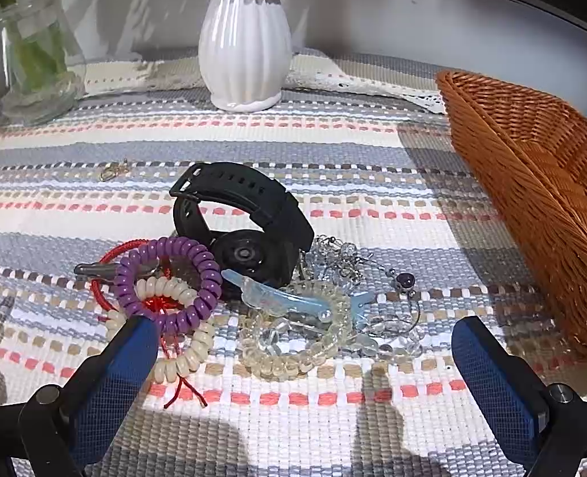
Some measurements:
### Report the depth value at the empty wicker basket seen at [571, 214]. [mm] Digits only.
140

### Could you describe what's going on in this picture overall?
A small pile of accessories, including a black watch, a purple coil hair tie, beaded loops and a pale blue clip, sits on a striped woven cloth. A white vase and a clear glass vessel stand at the back, with a brown wicker basket on the right. Two dark gripper fingers reach in from the lower left and right edges.

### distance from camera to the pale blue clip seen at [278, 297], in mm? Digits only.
164

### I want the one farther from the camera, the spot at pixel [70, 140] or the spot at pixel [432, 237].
spot at pixel [70, 140]

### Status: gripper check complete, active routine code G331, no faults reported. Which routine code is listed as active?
G331

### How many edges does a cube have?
12 edges

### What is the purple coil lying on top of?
A cream-colored beaded loop

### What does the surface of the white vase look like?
It is glossy with vertical ridges running along its body.

